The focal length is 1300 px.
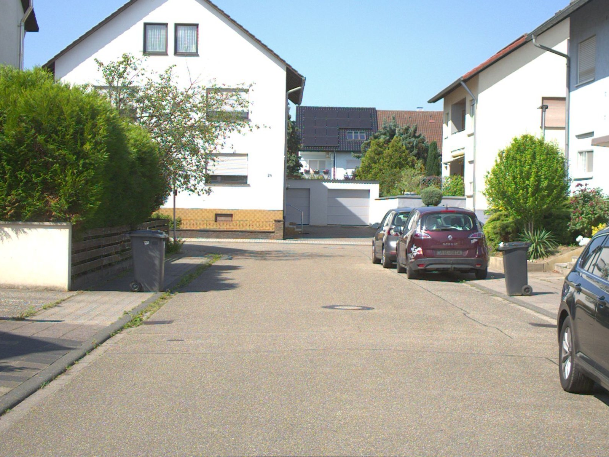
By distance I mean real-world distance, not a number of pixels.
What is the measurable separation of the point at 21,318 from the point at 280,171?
132 ft

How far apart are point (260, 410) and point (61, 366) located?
3.02 m

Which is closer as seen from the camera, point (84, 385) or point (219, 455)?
point (219, 455)

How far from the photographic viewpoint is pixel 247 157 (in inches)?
2242

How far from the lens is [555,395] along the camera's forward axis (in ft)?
36.2

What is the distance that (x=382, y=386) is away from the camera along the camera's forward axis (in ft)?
36.3

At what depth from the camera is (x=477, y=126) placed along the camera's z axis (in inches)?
2387

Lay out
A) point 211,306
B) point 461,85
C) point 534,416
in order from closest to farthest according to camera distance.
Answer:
point 534,416 < point 211,306 < point 461,85

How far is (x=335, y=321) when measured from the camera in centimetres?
1735

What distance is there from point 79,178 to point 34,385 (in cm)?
1110

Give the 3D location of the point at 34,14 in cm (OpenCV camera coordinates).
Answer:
(-887, -696, 4275)

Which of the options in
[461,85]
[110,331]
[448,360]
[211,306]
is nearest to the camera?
[448,360]

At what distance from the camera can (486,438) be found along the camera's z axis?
8691mm

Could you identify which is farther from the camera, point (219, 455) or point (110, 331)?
point (110, 331)

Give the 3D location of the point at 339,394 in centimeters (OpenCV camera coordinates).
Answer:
(29, 135, 1065)

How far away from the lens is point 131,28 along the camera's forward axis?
2232 inches

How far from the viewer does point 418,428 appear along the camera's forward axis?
9.04m

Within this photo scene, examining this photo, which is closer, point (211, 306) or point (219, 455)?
point (219, 455)

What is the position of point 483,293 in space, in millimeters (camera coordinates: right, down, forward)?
(3433, 1238, 25051)

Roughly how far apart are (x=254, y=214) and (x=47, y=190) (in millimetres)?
35176

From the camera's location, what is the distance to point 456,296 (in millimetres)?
23410

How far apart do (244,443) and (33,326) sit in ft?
24.5

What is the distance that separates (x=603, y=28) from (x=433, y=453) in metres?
31.8
